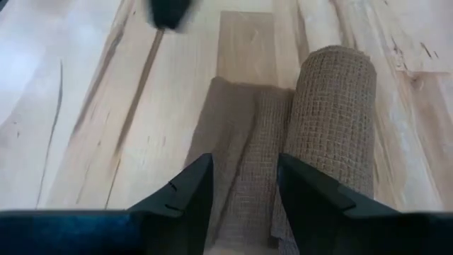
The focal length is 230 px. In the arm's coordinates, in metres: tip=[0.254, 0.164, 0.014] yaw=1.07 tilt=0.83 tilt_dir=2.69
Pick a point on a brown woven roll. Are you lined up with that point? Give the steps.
Brown woven roll: at (333, 106)
Going straight down, the gripper lands at: (246, 176)
Gap right in the image ≈ 0.042 m
Gap up in the image ≈ 0.027 m
Image right, in the arm's axes = (cos(yaw), sin(yaw)) = (cos(1.07), sin(1.07)) = (0.480, 0.877)
Image up, in the arm's axes = (-sin(yaw), cos(yaw)) = (-0.877, 0.480)
Move = gap right × image right + gap up × image up = 0.042 × (0.480, 0.877) + 0.027 × (-0.877, 0.480) = (-0.004, 0.050) m
Target = tip + move = (0.254, 0.164) + (-0.004, 0.050) = (0.250, 0.214) m
Distance to move = √((-0.004)² + 0.050²) = 0.050 m
Lined up (within 0.02 m)? 0.050 ≥ 0.02, so no
